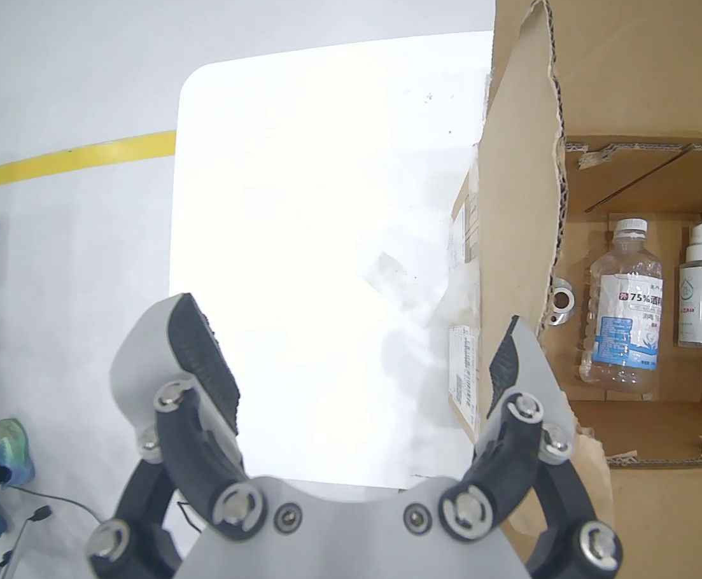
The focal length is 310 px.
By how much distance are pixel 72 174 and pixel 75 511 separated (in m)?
1.356

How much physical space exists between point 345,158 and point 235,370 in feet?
1.057

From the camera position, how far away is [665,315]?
0.327 meters

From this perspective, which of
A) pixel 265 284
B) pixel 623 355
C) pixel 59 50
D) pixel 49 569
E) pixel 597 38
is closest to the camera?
pixel 597 38

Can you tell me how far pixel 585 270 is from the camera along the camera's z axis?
1.144 ft

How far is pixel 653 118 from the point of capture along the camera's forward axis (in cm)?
20.0

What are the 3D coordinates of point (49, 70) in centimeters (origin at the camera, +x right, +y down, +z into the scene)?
(-138.1, -100.6, 129.7)

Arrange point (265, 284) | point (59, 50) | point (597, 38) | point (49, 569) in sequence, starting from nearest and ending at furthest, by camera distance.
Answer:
point (597, 38) < point (265, 284) < point (49, 569) < point (59, 50)

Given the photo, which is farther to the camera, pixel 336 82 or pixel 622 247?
pixel 336 82

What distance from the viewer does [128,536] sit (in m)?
0.061

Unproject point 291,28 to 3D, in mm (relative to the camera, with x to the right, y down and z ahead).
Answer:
(-222, -965, 1118)

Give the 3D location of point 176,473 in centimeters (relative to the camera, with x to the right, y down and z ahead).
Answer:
(-4.0, 4.2, 6.6)

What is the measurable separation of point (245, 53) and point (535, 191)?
138.9 centimetres

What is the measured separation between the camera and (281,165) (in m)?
0.423

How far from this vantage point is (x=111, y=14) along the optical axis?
1.263 m

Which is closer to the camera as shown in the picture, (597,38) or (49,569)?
(597,38)

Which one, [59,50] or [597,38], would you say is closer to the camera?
[597,38]

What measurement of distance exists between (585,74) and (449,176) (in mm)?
193

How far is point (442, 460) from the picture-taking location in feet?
1.176

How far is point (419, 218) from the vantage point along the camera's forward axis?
0.389 m

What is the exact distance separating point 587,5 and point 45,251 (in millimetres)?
1747

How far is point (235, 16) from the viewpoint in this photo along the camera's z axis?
1159mm

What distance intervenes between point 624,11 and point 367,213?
28.5 cm
